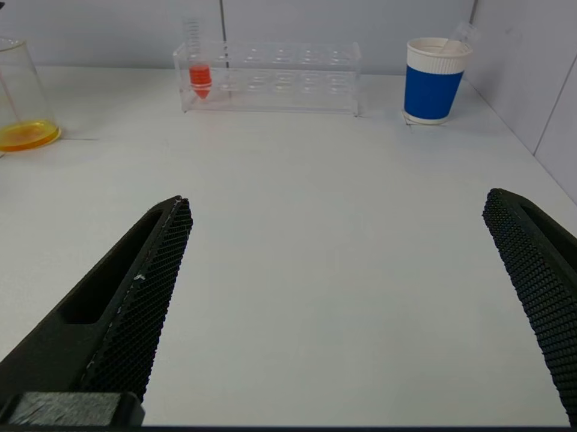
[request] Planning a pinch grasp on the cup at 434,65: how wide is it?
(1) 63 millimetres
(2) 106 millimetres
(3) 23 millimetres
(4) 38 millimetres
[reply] (1)
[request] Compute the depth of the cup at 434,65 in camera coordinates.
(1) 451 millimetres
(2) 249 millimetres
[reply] (1)
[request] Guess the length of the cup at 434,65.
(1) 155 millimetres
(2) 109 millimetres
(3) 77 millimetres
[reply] (2)
